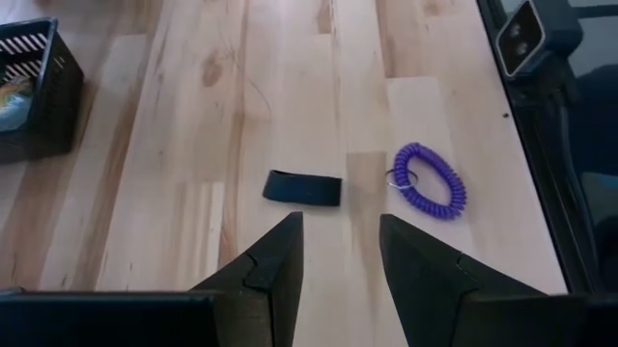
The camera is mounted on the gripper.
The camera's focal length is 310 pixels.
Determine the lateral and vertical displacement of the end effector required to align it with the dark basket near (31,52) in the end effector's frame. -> The gripper should go 25.6 centimeters left and 6.5 centimeters up.
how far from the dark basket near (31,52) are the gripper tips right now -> 32.8 centimeters away.
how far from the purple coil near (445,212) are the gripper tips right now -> 13.1 centimeters away.
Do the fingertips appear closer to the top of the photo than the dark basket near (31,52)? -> No.
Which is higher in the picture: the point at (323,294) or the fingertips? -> The fingertips are higher in the picture.
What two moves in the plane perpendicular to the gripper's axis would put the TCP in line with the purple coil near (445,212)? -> It's 8.1 centimeters right and 4.1 centimeters down.
